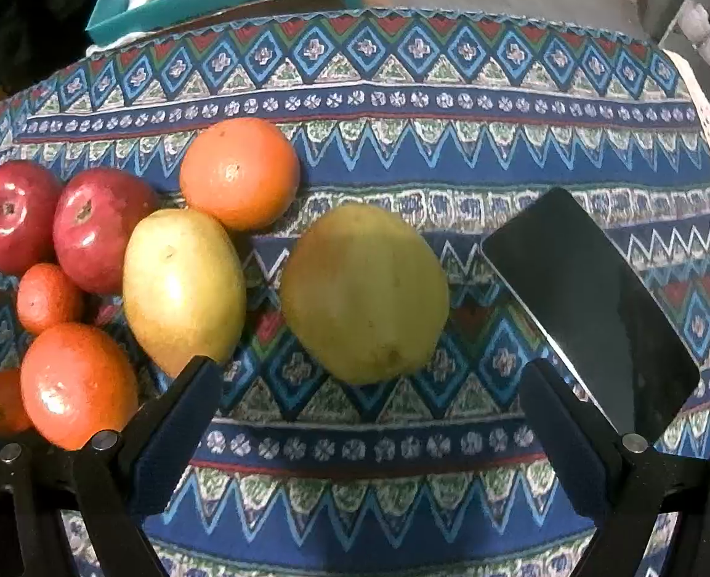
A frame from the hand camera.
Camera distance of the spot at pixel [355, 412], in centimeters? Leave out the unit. 17.9
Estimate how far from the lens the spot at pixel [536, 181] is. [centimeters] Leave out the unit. 20.8
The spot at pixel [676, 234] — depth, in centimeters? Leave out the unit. 18.2
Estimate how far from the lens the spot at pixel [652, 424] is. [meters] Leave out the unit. 0.155
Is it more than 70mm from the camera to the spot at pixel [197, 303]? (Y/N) Y
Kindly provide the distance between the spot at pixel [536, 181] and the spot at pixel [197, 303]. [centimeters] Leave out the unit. 19.9
